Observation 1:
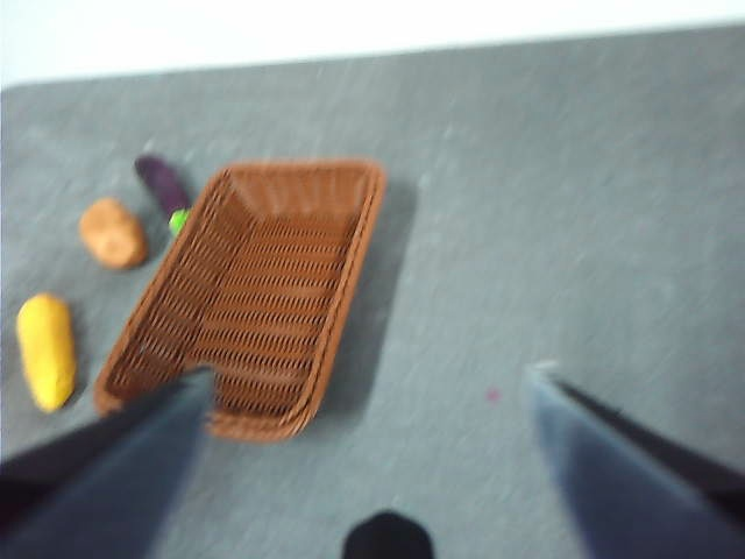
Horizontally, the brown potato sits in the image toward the left.
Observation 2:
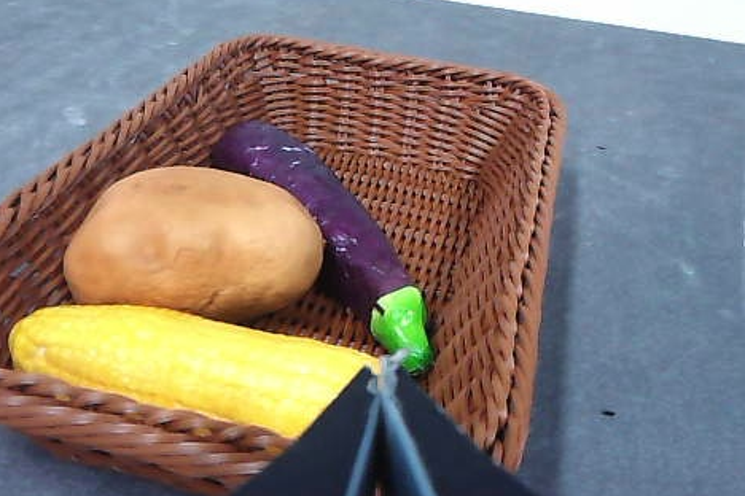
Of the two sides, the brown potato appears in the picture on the left.
